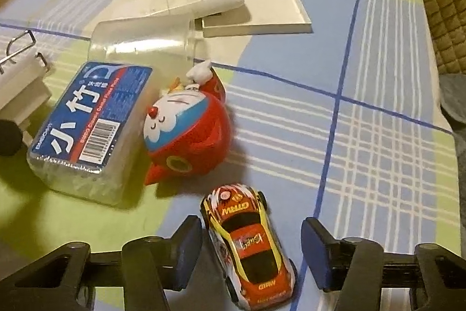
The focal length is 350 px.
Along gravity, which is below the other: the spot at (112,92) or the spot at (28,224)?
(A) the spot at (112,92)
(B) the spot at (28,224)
(B)
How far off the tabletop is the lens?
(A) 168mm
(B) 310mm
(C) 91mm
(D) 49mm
(A)
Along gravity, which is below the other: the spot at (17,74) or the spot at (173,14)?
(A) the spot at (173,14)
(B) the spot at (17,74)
(A)
